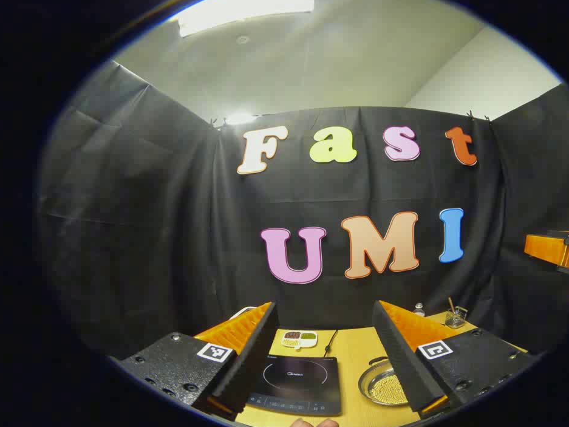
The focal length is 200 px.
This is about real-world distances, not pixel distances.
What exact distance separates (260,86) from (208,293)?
2406mm

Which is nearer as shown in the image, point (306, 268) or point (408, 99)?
point (306, 268)

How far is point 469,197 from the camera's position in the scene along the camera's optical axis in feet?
2.115

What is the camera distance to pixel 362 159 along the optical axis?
835mm

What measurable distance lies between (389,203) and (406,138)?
0.432m

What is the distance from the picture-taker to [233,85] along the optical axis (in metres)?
1.852

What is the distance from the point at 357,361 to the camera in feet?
1.543

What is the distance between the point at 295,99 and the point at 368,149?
1.814 meters

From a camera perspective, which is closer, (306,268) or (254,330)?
(254,330)

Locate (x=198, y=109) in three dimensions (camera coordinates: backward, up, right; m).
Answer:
(-2.210, 1.655, -1.326)

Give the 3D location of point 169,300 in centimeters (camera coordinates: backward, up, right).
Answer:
(-65.8, -41.1, -52.4)

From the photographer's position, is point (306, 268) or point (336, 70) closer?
point (306, 268)

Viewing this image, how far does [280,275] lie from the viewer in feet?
2.806

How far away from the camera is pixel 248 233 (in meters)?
0.930

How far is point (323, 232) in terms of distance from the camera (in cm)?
81.7

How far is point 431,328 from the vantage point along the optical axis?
73mm

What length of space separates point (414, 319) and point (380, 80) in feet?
8.437
